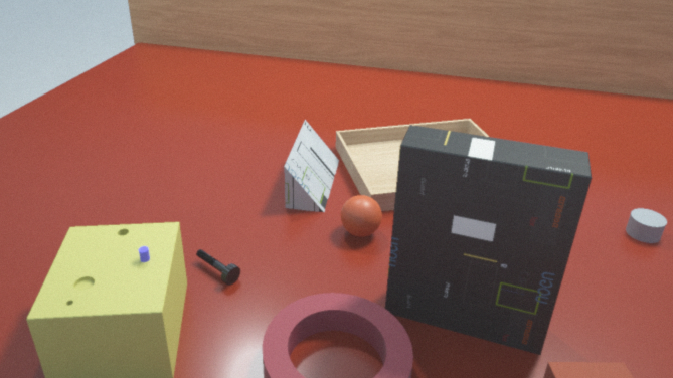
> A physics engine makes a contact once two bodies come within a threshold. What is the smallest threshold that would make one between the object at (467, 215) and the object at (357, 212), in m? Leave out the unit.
0.063
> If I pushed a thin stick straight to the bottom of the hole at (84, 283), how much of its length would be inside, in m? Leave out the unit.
0.003
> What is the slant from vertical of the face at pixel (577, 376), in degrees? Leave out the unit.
90
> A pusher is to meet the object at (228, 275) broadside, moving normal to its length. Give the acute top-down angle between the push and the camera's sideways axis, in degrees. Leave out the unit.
52
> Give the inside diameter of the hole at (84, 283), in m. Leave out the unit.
0.015
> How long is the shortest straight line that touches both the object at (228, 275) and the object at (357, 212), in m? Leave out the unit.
0.119
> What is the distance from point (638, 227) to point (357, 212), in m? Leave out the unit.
0.288
